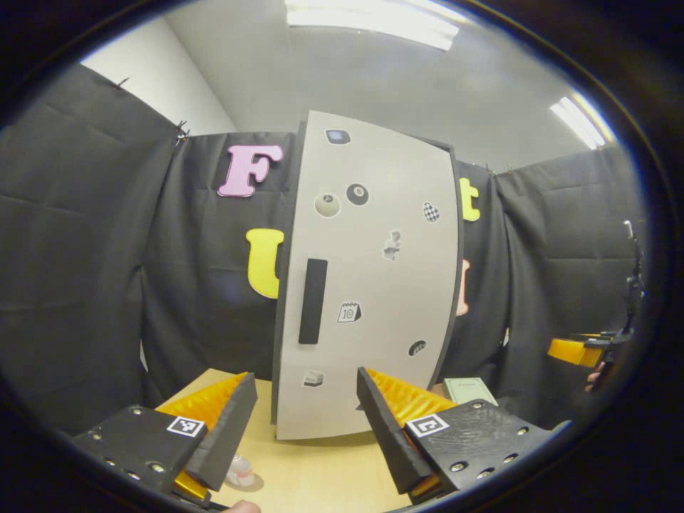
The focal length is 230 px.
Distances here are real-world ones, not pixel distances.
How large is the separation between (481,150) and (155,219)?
319.4 cm

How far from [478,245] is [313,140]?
0.911 metres

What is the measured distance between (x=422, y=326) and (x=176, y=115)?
2.179 metres

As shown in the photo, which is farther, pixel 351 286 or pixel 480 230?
pixel 480 230

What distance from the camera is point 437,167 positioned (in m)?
0.536

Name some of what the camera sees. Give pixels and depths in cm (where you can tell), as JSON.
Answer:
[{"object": "wooden table", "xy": [315, 477]}, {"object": "tall grey cabinet", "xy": [379, 271], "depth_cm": 47.2}, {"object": "green notebook", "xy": [470, 390], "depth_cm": 61.9}, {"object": "small clear bottle", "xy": [240, 472]}]

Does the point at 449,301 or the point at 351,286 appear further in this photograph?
the point at 449,301

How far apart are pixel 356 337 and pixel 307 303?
0.137 m

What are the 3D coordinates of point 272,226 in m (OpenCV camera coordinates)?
(-0.293, -0.148, 0.928)

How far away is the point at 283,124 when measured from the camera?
2.190 meters

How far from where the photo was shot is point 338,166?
18.33 inches

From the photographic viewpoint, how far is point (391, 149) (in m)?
0.504

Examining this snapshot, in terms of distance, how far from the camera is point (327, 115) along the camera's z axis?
1.548ft

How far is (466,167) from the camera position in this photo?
1.021m

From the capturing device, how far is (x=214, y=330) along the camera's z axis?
83.2 centimetres

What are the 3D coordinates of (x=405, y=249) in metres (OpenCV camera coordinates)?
(0.140, -0.017, 0.490)

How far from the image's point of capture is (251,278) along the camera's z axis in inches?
34.49

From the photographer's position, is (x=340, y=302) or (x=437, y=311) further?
(x=437, y=311)
